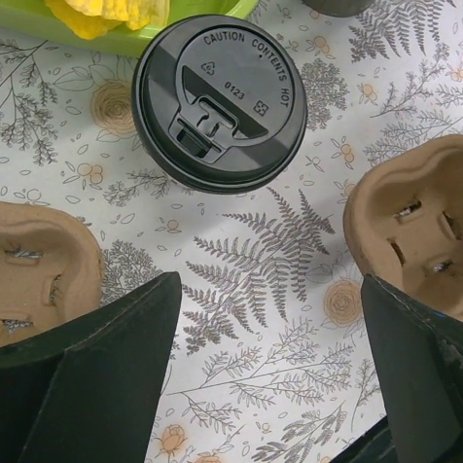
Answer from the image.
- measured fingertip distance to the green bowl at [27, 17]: 190 mm.
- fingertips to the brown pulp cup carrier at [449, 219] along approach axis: 94 mm.
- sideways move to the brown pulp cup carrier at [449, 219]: 120 mm right.
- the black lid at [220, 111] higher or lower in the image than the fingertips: Higher.
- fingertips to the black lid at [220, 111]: 89 mm.
